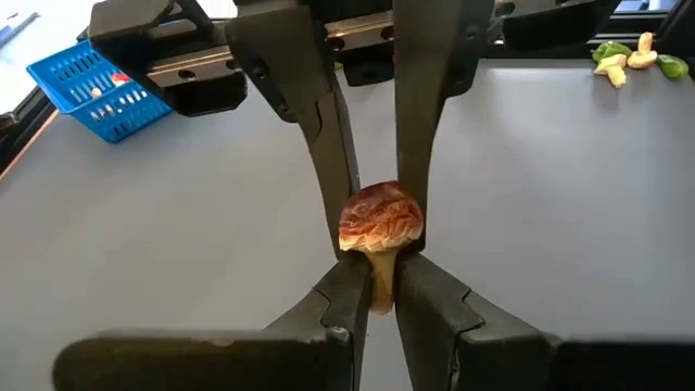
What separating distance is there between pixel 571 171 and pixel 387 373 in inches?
9.53

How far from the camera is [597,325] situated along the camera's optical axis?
0.238 m

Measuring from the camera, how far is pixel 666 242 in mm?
272

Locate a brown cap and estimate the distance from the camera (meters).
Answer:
(379, 217), 0.089 meters

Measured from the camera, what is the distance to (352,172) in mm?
107

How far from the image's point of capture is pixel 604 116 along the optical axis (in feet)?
1.166

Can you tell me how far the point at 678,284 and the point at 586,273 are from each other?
62 millimetres

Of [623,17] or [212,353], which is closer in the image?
[212,353]

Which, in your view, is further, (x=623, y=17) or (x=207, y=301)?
(x=623, y=17)

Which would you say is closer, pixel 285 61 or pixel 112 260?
pixel 285 61

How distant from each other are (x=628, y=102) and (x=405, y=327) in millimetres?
415

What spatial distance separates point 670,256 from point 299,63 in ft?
1.032

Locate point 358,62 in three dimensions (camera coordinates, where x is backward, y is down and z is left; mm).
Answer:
(-139, -54, -3)

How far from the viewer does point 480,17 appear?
10.1cm

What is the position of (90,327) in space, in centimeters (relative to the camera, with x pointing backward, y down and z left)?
(-25.4, 9.4, 19.0)

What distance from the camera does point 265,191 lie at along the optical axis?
0.320 metres

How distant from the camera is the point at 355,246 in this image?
0.091 m

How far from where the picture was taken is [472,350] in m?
0.053
